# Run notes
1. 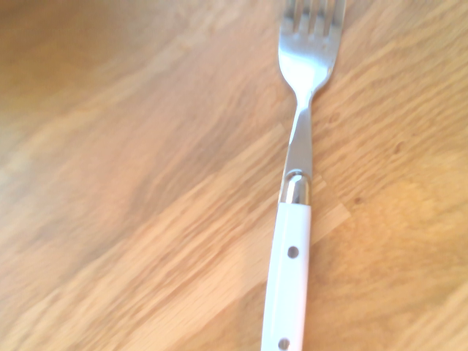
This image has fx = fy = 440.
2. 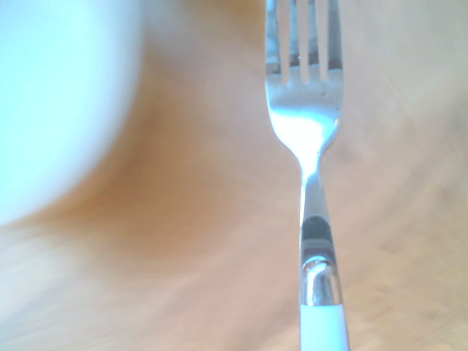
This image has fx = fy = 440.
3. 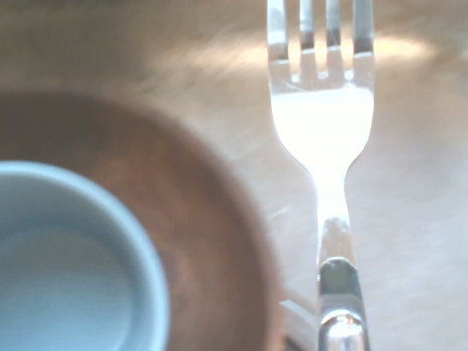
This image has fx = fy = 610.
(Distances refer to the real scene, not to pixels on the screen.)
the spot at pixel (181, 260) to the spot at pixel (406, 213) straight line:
11 cm
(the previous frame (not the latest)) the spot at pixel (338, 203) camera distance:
27 cm
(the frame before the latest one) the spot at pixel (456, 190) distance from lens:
27 cm
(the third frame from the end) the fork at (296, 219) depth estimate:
18 cm
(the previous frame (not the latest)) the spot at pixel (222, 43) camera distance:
29 cm
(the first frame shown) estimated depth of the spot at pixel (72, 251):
19 cm
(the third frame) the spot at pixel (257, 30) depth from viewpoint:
30 cm
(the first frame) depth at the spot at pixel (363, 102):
20 cm
